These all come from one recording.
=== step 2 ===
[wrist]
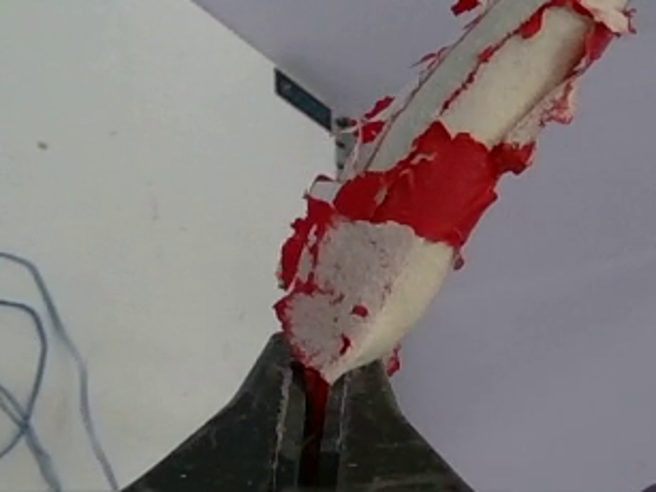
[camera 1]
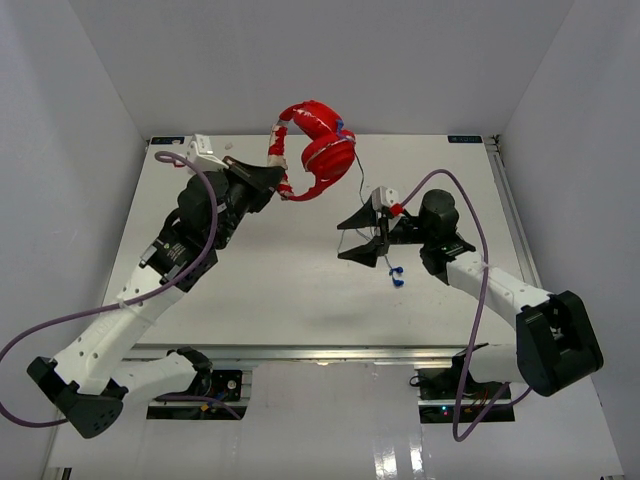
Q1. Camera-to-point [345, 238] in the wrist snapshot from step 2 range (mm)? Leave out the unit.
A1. 126

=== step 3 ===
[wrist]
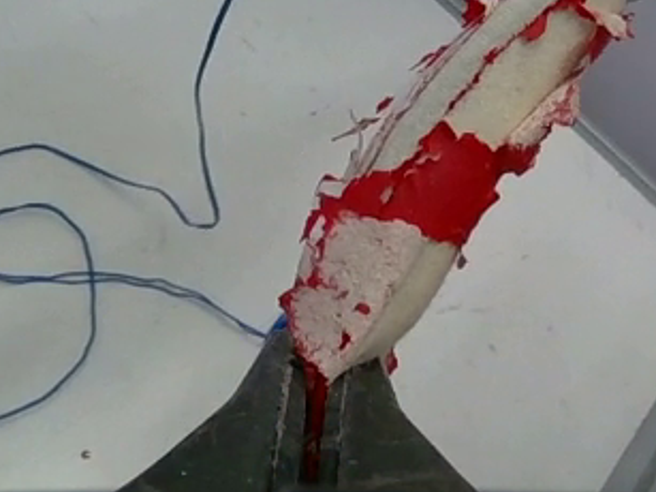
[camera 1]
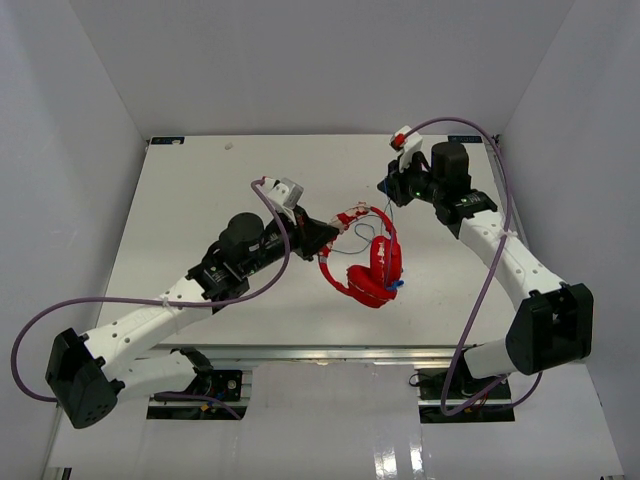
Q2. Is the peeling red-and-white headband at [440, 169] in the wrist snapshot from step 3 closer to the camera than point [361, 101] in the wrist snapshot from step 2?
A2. Yes.

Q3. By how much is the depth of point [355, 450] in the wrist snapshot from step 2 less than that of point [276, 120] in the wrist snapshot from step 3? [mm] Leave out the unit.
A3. 470

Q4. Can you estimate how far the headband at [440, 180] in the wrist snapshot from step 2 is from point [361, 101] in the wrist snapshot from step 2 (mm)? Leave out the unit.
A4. 873

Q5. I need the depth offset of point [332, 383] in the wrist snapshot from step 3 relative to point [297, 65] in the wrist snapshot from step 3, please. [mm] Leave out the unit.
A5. -481

